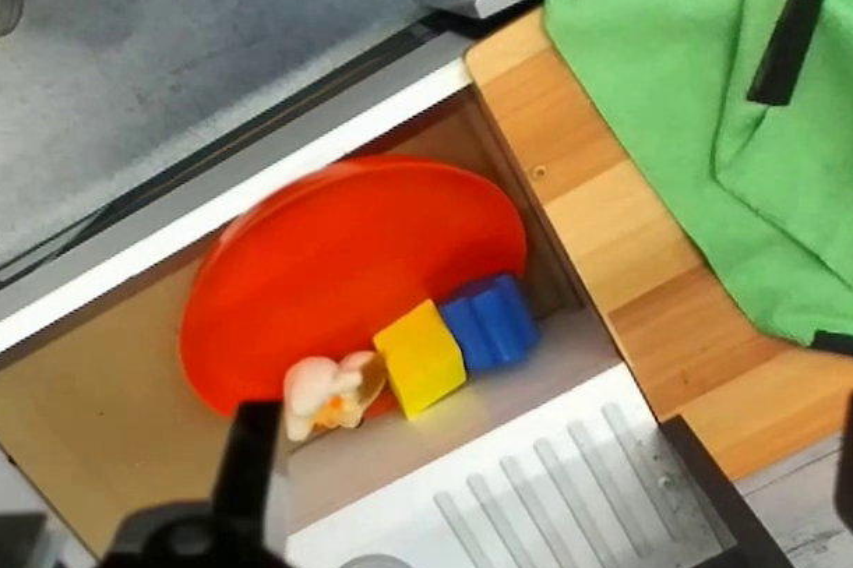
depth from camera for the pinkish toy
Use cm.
53.6 cm.
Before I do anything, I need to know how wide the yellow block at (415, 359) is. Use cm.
4.1 cm.
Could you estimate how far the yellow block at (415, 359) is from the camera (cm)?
54.9 cm.
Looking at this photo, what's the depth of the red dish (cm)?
51.9 cm.
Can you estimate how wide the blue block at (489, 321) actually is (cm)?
4.1 cm.
